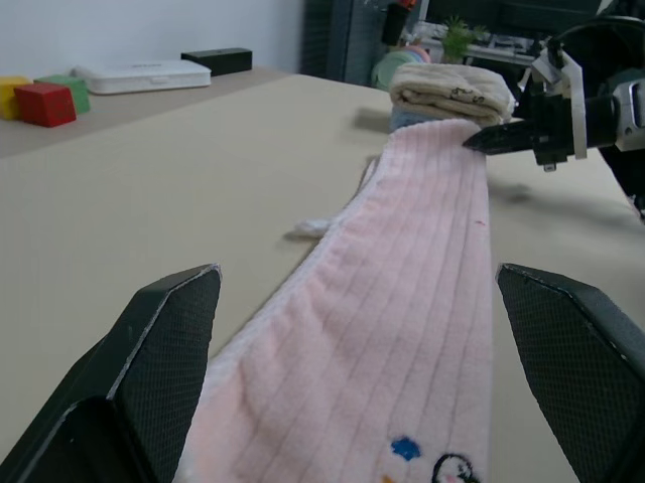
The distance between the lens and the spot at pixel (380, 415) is 17.7 centimeters.
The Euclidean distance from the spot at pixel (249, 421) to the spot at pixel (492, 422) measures 11.1 centimeters.
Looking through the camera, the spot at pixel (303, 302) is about 23.4 centimeters away.
